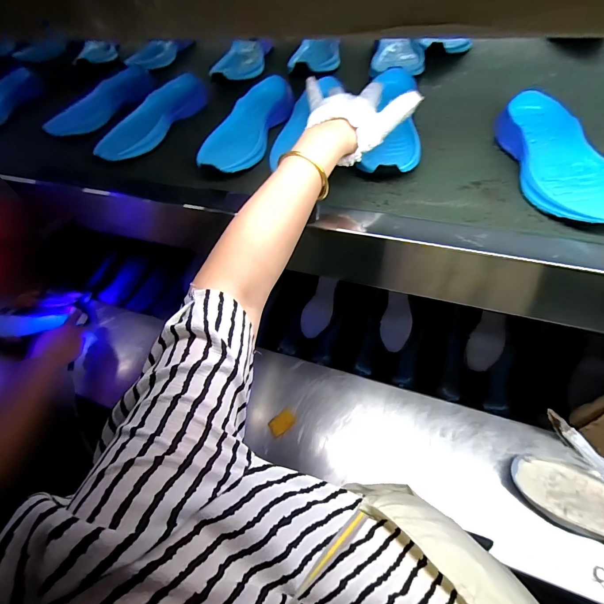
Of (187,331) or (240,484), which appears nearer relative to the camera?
(240,484)

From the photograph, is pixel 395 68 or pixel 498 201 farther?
pixel 395 68

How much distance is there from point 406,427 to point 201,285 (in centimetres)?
54.7

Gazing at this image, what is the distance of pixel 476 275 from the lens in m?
0.701

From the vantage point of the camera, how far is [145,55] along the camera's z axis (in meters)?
0.853

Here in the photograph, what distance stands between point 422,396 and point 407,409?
0.044m

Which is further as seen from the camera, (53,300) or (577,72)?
(53,300)

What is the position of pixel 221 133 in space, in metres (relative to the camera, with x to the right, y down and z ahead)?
(-0.126, -0.263, 0.539)

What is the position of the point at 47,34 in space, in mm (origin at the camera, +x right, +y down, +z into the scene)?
(-640, -673, 867)

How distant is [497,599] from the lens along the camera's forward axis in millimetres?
224

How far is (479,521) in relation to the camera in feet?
1.927

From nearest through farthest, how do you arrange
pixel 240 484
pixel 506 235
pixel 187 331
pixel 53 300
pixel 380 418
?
1. pixel 240 484
2. pixel 187 331
3. pixel 506 235
4. pixel 380 418
5. pixel 53 300

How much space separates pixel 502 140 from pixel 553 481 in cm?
55.5

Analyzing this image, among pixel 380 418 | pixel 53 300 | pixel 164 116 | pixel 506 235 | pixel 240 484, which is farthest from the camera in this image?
pixel 53 300

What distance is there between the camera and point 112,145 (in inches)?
22.20

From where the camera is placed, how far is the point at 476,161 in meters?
0.460

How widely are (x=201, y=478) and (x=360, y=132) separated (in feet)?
1.189

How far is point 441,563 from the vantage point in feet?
0.773

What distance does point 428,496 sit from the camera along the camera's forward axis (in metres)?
0.619

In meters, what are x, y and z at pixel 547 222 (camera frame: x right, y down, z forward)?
(0.271, -0.088, 0.382)

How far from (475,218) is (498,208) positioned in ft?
0.111

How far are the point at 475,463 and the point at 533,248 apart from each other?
0.444 meters

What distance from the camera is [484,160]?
0.460m
